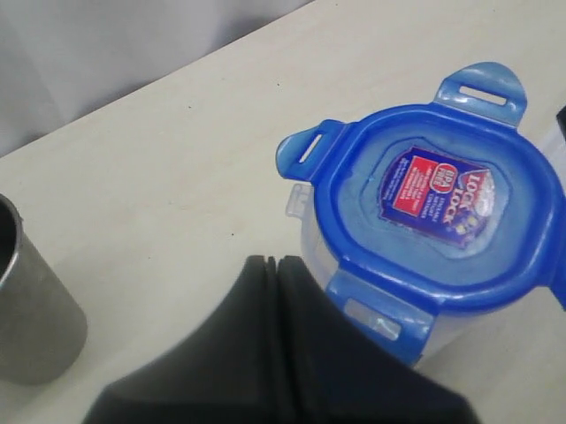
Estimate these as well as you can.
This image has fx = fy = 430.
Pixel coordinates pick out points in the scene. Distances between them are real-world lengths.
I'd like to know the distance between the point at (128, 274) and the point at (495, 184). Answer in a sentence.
The vector from the point at (128, 274) to the point at (495, 184) has a length of 27.9 cm.
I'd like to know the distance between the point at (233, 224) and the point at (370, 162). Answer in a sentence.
The vector from the point at (233, 224) to the point at (370, 162) has a length of 21.9 cm.
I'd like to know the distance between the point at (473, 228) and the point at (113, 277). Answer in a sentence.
The vector from the point at (473, 228) to the point at (113, 277) has a length of 28.2 cm.
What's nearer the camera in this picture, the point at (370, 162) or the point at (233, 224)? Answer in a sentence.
For the point at (370, 162) versus the point at (233, 224), closer to the camera is the point at (370, 162).
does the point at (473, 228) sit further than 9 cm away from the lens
yes
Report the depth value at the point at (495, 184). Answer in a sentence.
The point at (495, 184) appears at a camera distance of 14.7 cm.
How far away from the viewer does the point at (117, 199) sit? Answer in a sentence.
The z-distance from the camera to the point at (117, 199) is 38.3 cm.
